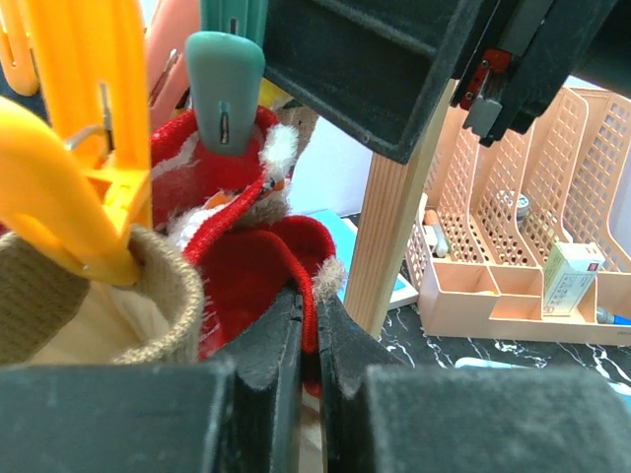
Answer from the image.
Length of the straight line joining the spot at pixel x=619, y=28 and the spot at pixel x=500, y=96 (cm)?
Answer:
3.2 centimeters
Could you tell me how far apart the spot at pixel x=497, y=146 and the spot at pixel x=290, y=279 really are (cm)?
Answer:
72.6 centimeters
From the camera, how far is the spot at pixel x=322, y=191 (cm)?
Answer:
78.6 centimeters
Of the spot at pixel x=290, y=279 and the spot at pixel x=619, y=28, which lies nearer to the camera?
Answer:
the spot at pixel x=619, y=28
does the spot at pixel x=497, y=146 sit further than 100 centimeters away from the lens
Answer yes or no.
Answer:
no
Looking at this photo, what's the depth of the spot at pixel x=500, y=96 (cm)?
Answer:
10.7 centimeters
Give me the depth of the spot at pixel x=441, y=145. [cm]
Answer:
76.7 centimeters
camera to the spot at pixel x=627, y=188 distance pls
[cm]
Answer:
71.5 centimeters
